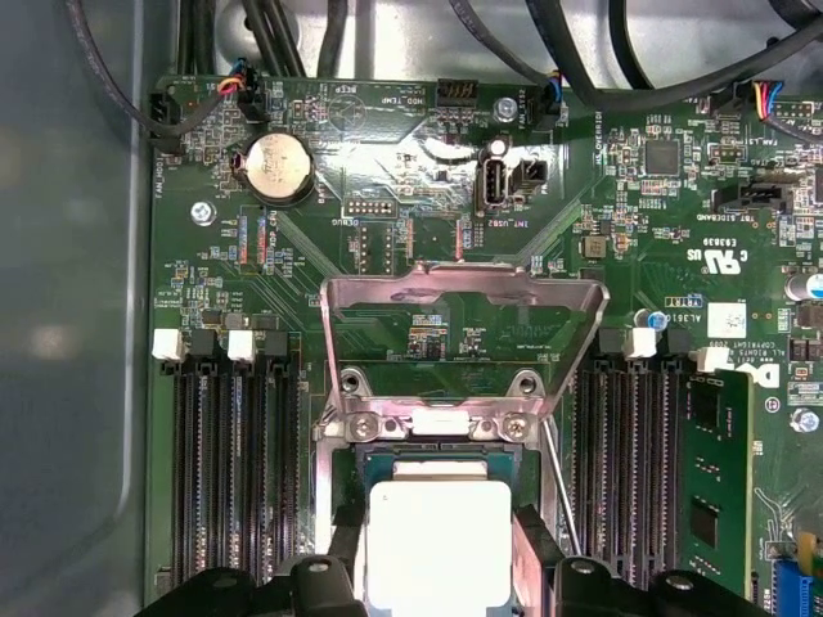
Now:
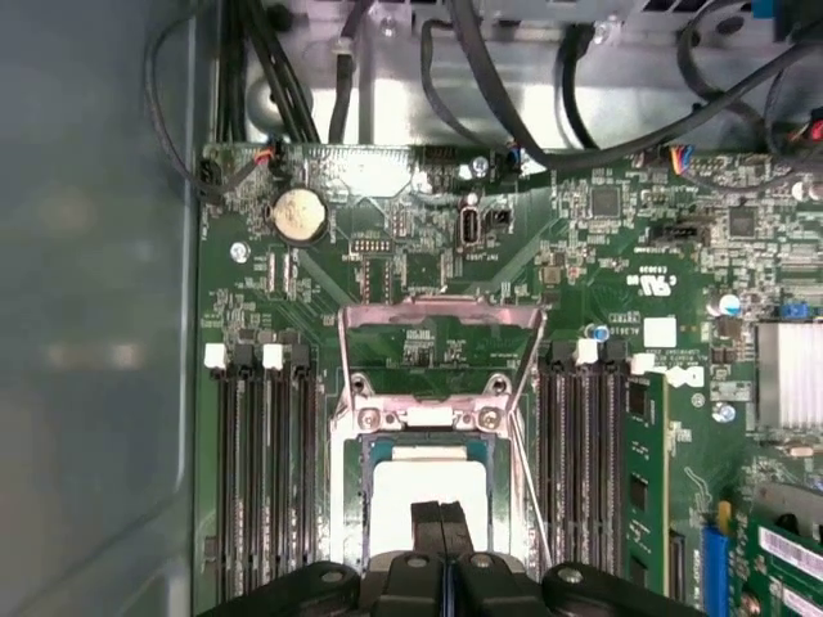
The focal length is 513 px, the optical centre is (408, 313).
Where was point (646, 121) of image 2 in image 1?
[709, 60]
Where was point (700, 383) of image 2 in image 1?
[775, 384]
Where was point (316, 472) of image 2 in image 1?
[298, 490]
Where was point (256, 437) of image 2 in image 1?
[222, 447]
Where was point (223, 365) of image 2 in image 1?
[176, 356]
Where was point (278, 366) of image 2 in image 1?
[248, 358]
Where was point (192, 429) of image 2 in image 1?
[142, 436]
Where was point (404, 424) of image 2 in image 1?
[408, 432]
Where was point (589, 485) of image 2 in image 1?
[637, 508]
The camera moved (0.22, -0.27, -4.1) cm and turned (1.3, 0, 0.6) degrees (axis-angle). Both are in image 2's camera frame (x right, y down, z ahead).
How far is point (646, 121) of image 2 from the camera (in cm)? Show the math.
Same point in image 1: (709, 60)
Lens distortion: small
Corrected for the turn = (709, 60) rotated by (-1.3, 0, -0.6) degrees = (703, 71)
Disparity in x = 703 - 646 = 57 px
Pixels from centre = 703 - 408 = 295 px
Depth = (focal length * move right - pixels from centre * move ahead) / disparity = (513 * 0.22 - 295 * (-4.1)) / 57 = (112.86 - (-1209.5)) / 57 = 1322.36 / 57 = 23.2 cm
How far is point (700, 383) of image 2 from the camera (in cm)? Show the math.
Same point in image 1: (775, 384)
Lens distortion: small
Corrected for the turn = (775, 384) rotated by (-1.3, 0, -0.6) degrees = (777, 392)
Disparity in x = 777 - 700 = 77 px
Pixels from centre = 777 - 408 = 369 px
Depth = (focal length * move right - pixels from centre * move ahead) / disparity = (513 * 0.22 - 369 * (-4.1)) / 77 = (112.86 - (-1512.9)) / 77 = 1625.76 / 77 = 21.1 cm
